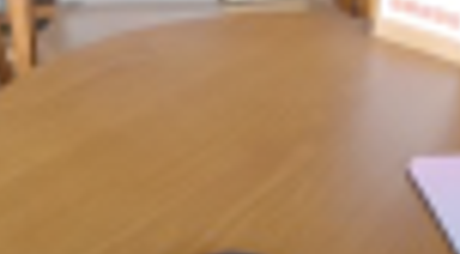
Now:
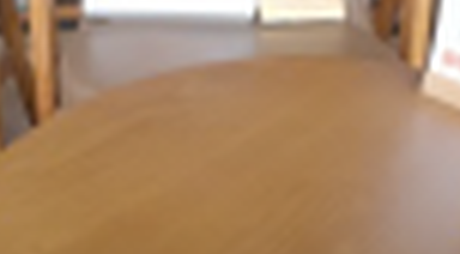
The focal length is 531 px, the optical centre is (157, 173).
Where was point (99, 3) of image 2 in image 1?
out of view
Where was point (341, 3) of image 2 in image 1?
out of view
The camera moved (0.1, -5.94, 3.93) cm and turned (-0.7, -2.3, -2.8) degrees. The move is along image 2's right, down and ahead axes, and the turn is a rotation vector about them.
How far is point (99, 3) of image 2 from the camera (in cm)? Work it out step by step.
Same point in image 1: out of view, so can't triangulate
Estimated depth ≈ 84.4 cm
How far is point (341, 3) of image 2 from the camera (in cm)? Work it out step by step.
Same point in image 1: out of view, so can't triangulate
Estimated depth ≈ 83.8 cm
